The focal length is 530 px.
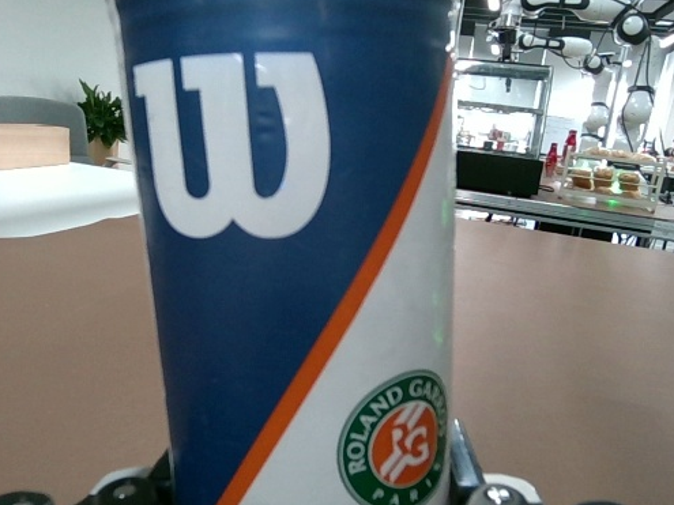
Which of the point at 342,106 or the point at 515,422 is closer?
the point at 342,106

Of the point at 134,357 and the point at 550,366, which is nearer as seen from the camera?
the point at 134,357

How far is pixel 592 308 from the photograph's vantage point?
2.037ft

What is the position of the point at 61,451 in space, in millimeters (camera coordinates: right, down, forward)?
(-146, 106, 283)

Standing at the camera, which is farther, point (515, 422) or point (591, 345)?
point (591, 345)

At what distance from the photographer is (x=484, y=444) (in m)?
0.326

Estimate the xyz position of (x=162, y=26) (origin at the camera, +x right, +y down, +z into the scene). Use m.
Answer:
(-0.026, -0.034, 0.081)

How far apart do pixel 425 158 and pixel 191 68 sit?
39mm

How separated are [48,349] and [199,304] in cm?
36.1

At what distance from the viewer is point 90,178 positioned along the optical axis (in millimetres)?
1197

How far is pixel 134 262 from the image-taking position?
61.7cm

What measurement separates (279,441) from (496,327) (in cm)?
47.1

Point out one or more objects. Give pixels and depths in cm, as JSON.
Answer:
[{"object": "can", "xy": [289, 241], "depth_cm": 8.4}]

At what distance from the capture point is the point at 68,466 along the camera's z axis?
272 mm

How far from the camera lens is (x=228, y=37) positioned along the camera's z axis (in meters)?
0.078

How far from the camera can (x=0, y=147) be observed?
1203mm

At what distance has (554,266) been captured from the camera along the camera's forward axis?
816 mm

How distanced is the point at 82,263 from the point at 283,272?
0.581 m
